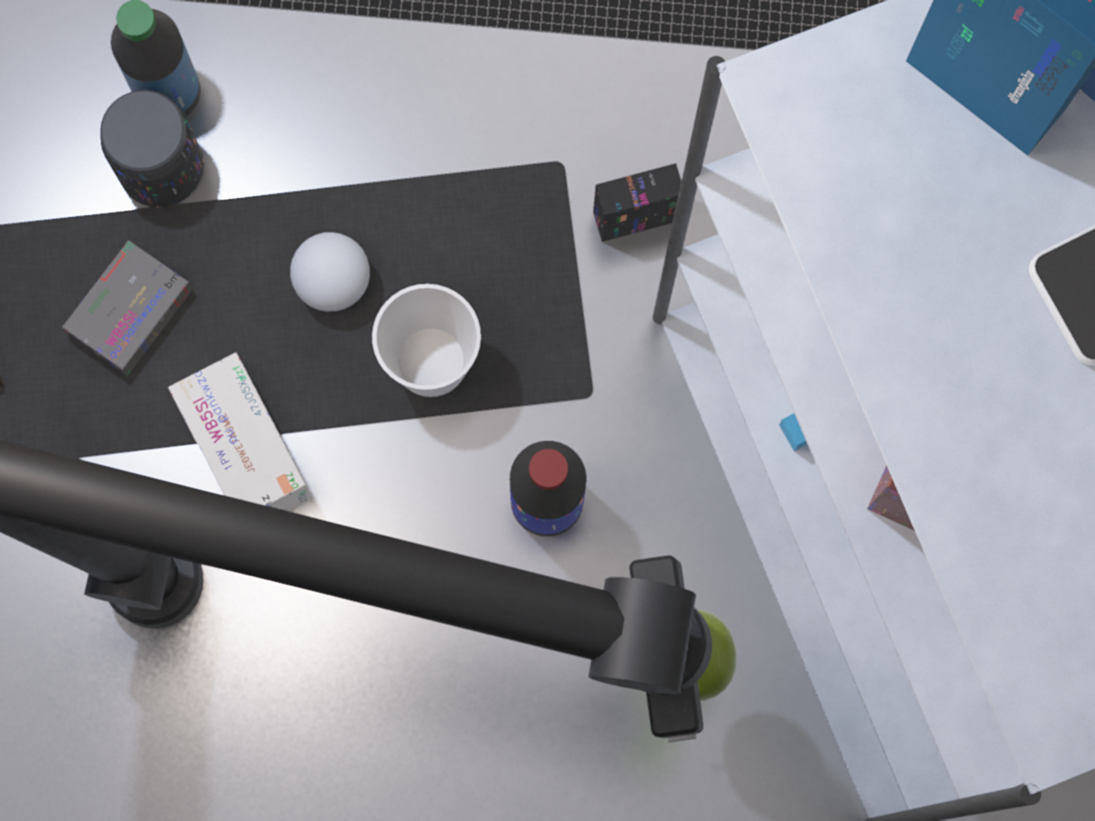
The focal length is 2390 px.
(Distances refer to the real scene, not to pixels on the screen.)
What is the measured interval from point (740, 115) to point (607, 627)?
0.354 m

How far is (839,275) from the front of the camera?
1.401 metres

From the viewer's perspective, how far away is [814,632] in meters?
1.995

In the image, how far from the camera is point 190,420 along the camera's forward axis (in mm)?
1961

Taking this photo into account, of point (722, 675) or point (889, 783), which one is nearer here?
point (722, 675)

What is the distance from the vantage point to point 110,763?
1975 millimetres

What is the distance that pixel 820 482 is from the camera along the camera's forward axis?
71.09 inches

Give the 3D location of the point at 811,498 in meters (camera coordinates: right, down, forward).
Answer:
(0.199, 0.066, 1.803)

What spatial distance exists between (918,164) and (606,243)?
673 mm

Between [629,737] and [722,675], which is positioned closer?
[722,675]

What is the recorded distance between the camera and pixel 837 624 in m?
1.785

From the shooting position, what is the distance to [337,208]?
206.8 cm

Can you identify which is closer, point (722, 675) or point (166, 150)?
point (722, 675)

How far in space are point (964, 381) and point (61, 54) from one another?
1.016 meters

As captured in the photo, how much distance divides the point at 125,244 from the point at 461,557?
24.10 inches

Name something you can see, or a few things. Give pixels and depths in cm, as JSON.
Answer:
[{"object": "bottle", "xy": [154, 55], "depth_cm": 194.7}, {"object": "box", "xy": [636, 202], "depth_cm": 198.6}]

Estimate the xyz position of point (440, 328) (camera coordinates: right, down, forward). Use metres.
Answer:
(-0.091, -0.070, 2.041)

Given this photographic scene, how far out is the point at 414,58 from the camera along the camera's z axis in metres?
2.097
